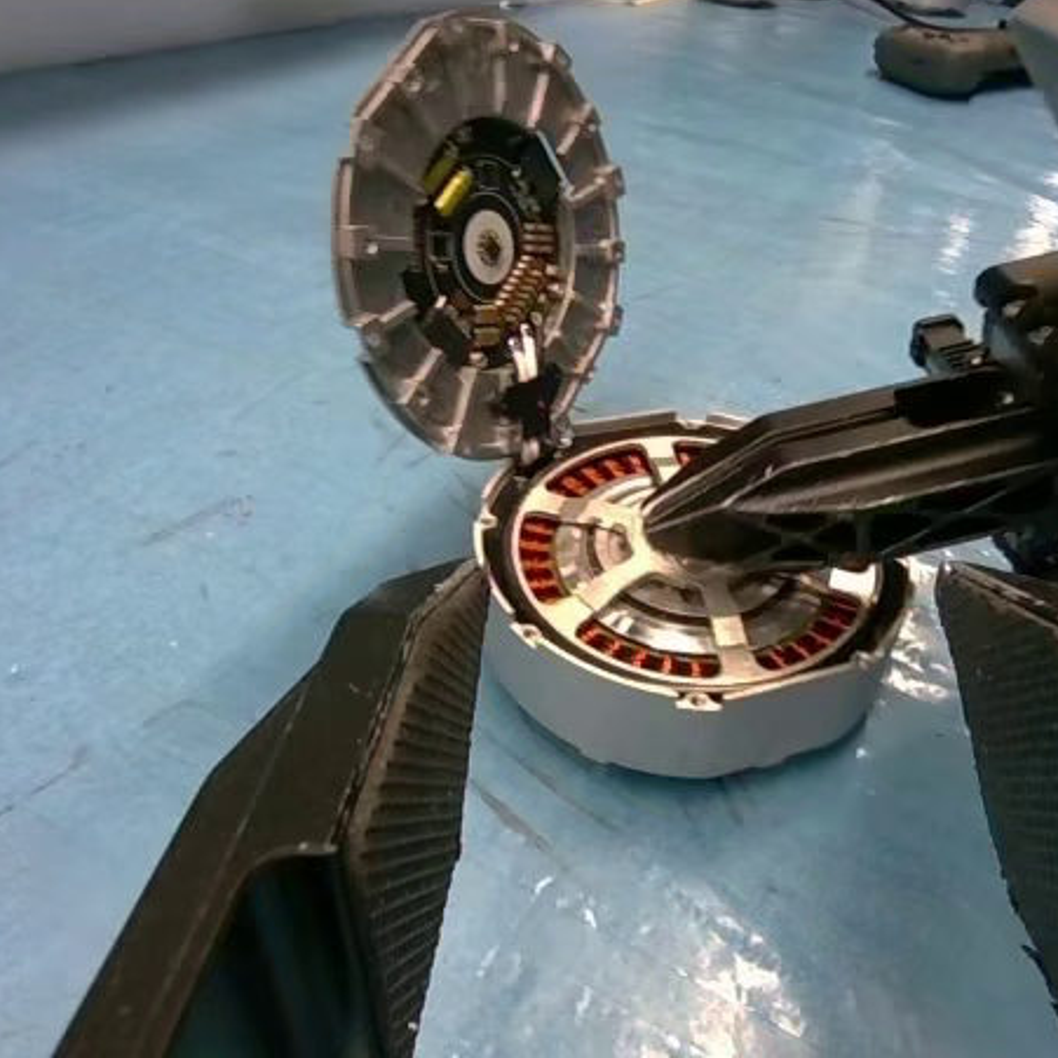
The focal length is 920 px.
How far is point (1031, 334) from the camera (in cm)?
15.5
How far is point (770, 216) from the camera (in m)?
0.450
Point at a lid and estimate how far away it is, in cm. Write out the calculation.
Location: (477, 188)
Edges: (478, 12), (478, 458)
Apparent size = 458 - 12 = 446 px
Actual size: about 8.7 cm
Depth = focal length * actual size / apparent size = 920 * 8.7 / 446 = 17.9 cm
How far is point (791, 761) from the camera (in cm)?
18.9
